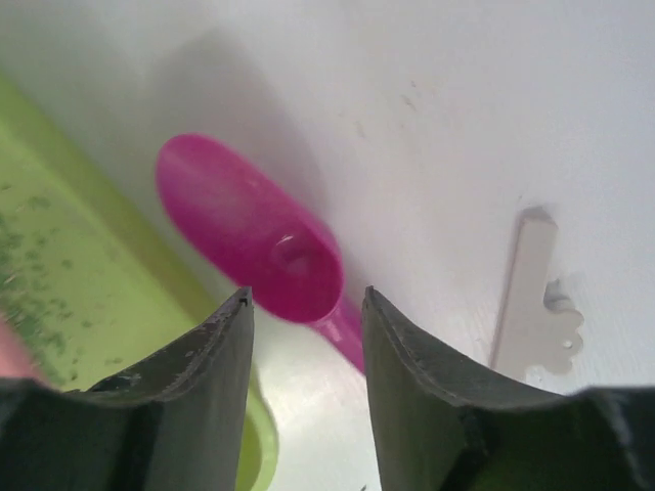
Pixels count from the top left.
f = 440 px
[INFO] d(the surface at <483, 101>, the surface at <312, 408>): 22.9 centimetres
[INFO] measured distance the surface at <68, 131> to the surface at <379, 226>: 19.4 centimetres
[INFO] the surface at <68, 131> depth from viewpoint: 25.5 centimetres
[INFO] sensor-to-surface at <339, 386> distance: 30.7 centimetres
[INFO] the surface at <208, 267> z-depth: 27.9 centimetres
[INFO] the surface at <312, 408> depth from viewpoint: 31.2 centimetres
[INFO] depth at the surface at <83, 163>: 25.8 centimetres
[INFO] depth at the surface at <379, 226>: 27.2 centimetres
